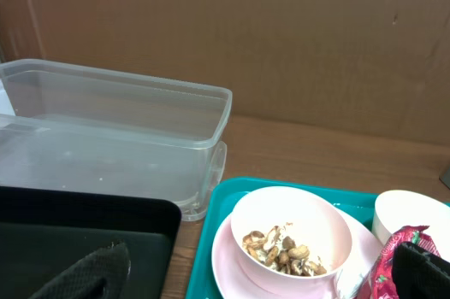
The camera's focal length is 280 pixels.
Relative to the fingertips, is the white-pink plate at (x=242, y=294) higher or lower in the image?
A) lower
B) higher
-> A) lower
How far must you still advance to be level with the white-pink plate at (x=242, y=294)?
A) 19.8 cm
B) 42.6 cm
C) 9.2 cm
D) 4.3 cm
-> C) 9.2 cm
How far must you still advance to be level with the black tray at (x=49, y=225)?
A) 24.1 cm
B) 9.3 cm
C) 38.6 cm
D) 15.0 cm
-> D) 15.0 cm
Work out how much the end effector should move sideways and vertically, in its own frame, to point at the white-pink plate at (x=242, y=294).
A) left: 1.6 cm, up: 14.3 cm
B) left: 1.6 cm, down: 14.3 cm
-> B) left: 1.6 cm, down: 14.3 cm
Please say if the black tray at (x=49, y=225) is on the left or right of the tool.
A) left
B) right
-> A) left
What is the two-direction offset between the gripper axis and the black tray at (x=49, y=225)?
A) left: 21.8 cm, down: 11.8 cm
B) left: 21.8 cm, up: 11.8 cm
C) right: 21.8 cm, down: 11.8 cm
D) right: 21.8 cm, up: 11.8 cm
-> A) left: 21.8 cm, down: 11.8 cm
